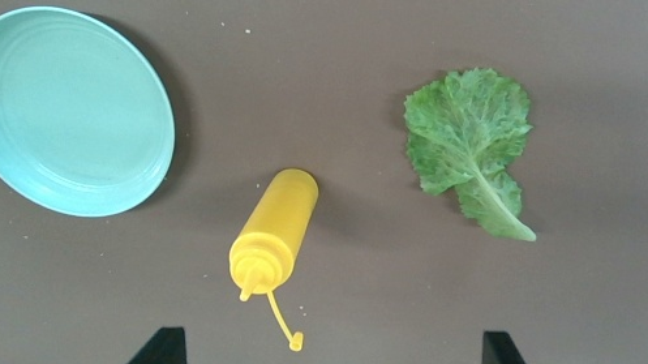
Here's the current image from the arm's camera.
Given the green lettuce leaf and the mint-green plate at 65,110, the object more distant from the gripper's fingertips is the mint-green plate.
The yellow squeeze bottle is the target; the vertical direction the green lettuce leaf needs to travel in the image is down.
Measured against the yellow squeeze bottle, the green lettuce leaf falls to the right in the image.
